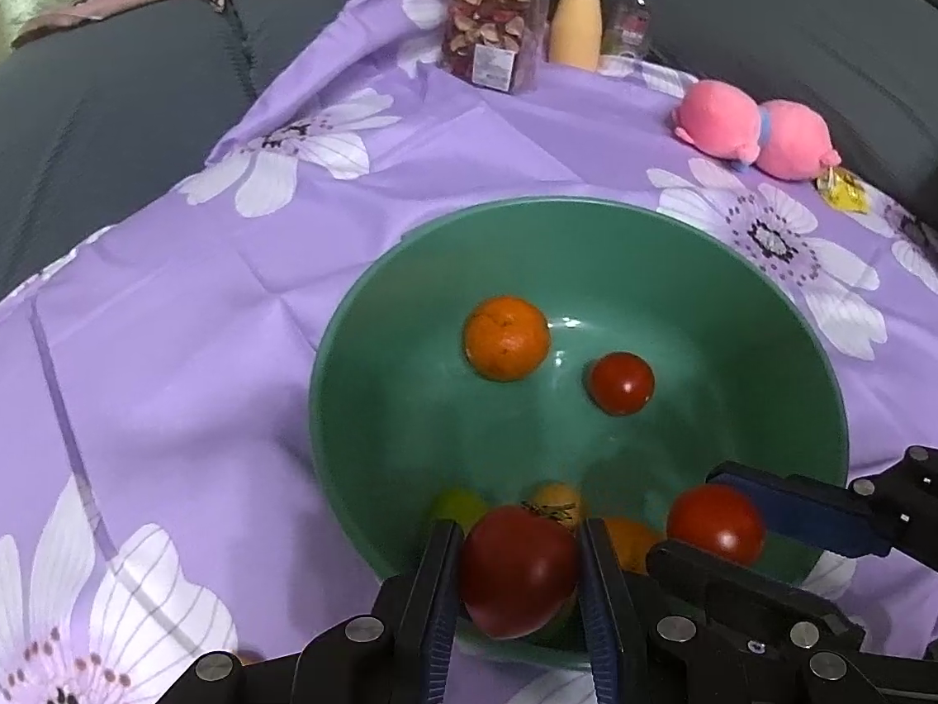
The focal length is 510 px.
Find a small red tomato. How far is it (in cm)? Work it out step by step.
Location: (619, 382)
Opposite edges: (598, 360), (644, 406)
Span in pixels = sqrt((644 - 598)^2 + (406 - 360)^2) = 65 px
Actual span: about 3.1 cm
Depth = focal length * actual span / span in pixels = 510 * 3.1 / 65 = 24.3 cm
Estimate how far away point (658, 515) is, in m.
0.23
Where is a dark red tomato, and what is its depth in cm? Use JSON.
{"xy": [518, 568], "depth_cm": 10.3}
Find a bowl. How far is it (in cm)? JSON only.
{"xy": [404, 419], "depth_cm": 22.9}
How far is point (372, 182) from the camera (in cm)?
33.2
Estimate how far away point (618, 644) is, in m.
0.07
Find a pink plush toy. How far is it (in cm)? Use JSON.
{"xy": [775, 135], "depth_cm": 41.7}
